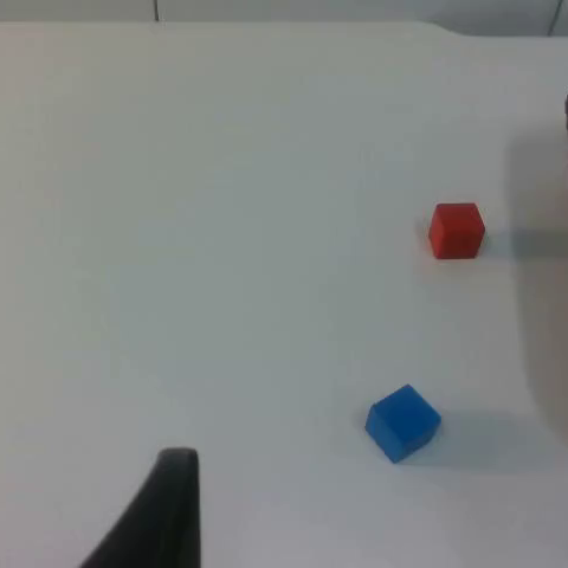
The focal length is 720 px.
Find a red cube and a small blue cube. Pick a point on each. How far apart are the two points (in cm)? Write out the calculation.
Red cube: pixel (457, 231), depth ≈ 51.3 cm
Small blue cube: pixel (402, 421), depth ≈ 41.8 cm
Difference across the image ≈ 13.3 cm
Depth difference = 51.3 − 41.8 = 9.5 cm
Distance = √(difference across the image² + depth difference²) = √(13.3² + 9.5²) = 16.3 cm
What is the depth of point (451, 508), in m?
0.41
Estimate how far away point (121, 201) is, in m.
0.58
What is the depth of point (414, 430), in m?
0.41
